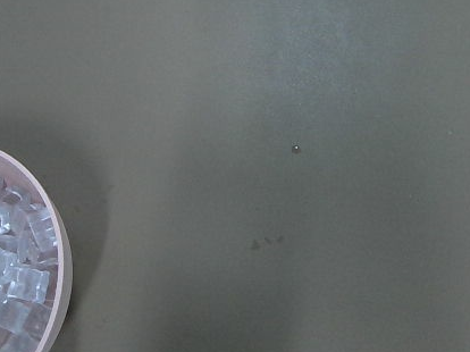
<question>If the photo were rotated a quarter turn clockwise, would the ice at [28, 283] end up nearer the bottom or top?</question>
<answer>Top</answer>
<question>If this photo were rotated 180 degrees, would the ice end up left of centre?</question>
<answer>No</answer>
